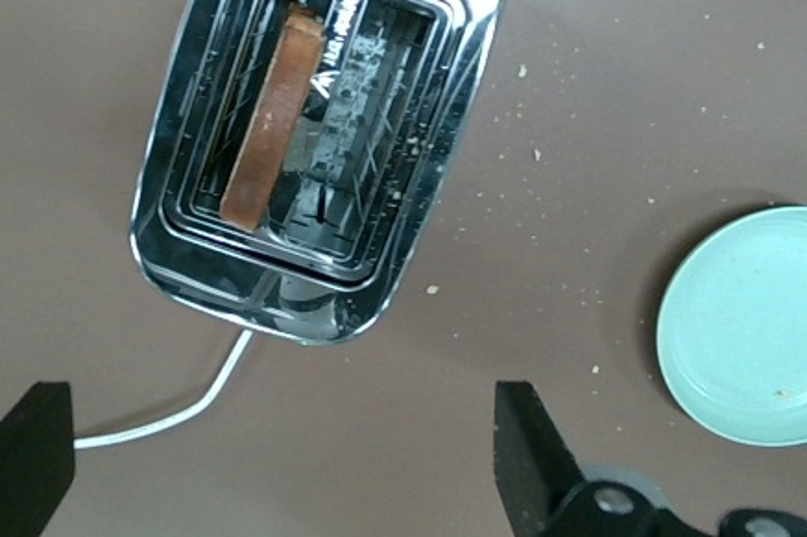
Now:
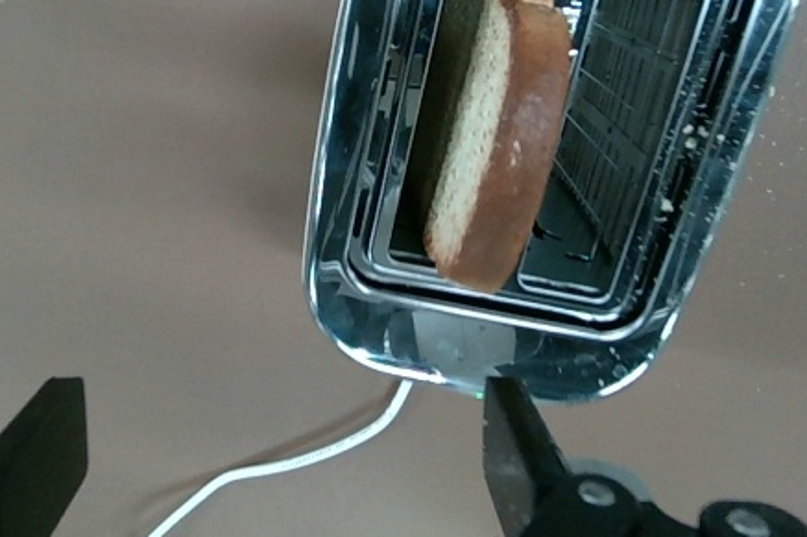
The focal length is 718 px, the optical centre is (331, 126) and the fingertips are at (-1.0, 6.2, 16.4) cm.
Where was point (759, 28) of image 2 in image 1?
[458, 72]
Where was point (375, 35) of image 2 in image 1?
[200, 42]
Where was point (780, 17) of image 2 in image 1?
[470, 66]
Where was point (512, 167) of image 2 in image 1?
[264, 130]
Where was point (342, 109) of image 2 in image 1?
[170, 91]
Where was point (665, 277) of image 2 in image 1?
[389, 248]
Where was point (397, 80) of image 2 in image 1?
[212, 77]
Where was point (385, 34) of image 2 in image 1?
[207, 42]
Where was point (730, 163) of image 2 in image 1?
[438, 166]
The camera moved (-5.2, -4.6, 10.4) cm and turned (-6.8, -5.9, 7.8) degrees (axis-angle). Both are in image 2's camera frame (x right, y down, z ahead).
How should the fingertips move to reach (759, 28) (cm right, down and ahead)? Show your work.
In image 1: (458, 72)
Lens distortion: small
Without the rotation = (458, 72) rotated by (6.8, 5.9, -7.8) degrees = (524, -40)
Disparity in x = 524 - 759 = -235 px
Pixels from centre = 524 - 331 = 193 px
Depth = (focal length × move right - pixels from centre × move ahead) / disparity = (718 × (-5.2) - 193 × 10.4) / (-235) = (-3733.6 - 2007.2) / (-235) = -5740.8 / (-235) = 24.4 cm
Right of the camera ≈ 14.7 cm
Down from the camera ≈ -3.4 cm
From the fingertips = (right, down, depth) - fingertips = (14.7, -3.4, 24.4) - (-1.0, 6.2, 16.4) = (15.7, -9.6, 8.0) cm
Between the fingers? no
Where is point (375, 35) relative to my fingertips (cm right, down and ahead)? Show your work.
In image 1: (200, 42)
Lens distortion: small
Without the rotation = (200, 42) rotated by (6.8, 5.9, -7.8) degrees = (257, -30)
Disparity in x = 257 - 375 = -118 px
Pixels from centre = 257 - 331 = -74 px
Depth = (focal length × move right - pixels from centre × move ahead) / disparity = (718 × (-5.2) - (-74) × 10.4) / (-118) = (-3733.6 - (-769.6)) / (-118) = -2964 / (-118) = 25.1 cm
Right of the camera = (x - centre x) × depth / focal length = (375 - 331) × 25.1 / 718 = 1.5 cm
Down from the camera = (y - centre y) × depth / focal length = (35 - 126) × 25.1 / 718 = -3.2 cm
From the fingertips = (right, down, depth) - fingertips = (1.5, -3.2, 25.1) - (-1.0, 6.2, 16.4) = (2.5, -9.4, 8.7) cm
Between the fingers? no
